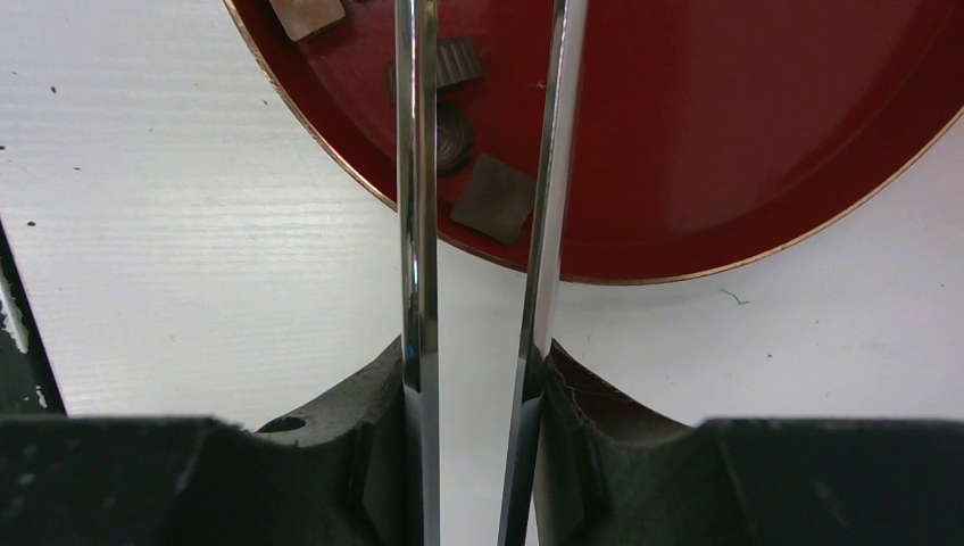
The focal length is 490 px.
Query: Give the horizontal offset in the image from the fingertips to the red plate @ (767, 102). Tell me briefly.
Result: Probably 121 mm to the right.
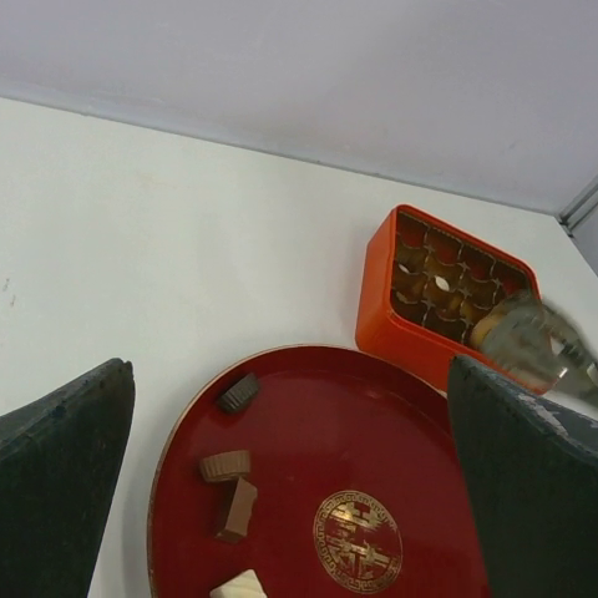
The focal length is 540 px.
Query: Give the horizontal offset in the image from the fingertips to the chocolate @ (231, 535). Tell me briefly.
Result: Probably 38 mm to the left.
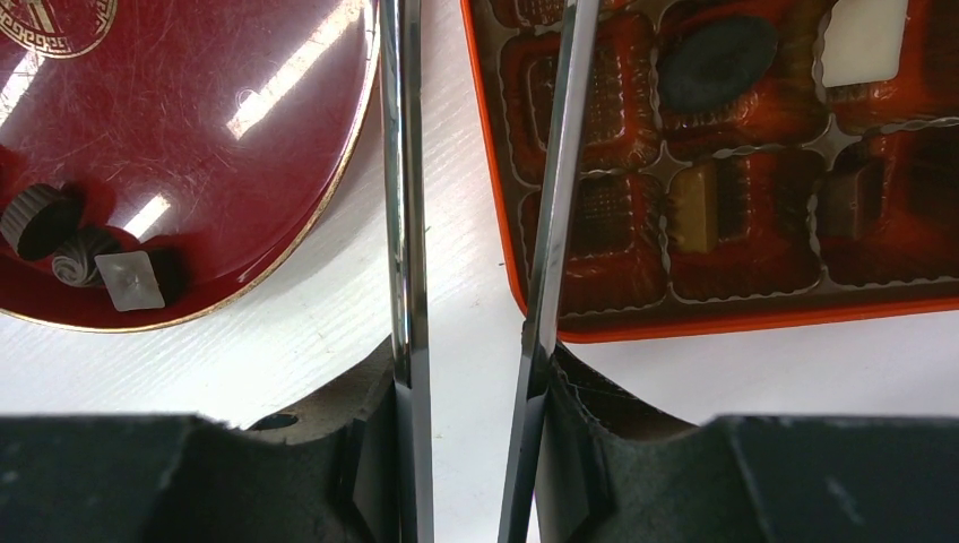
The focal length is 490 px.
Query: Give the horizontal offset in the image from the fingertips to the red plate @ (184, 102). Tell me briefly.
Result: Probably 121 mm to the left.
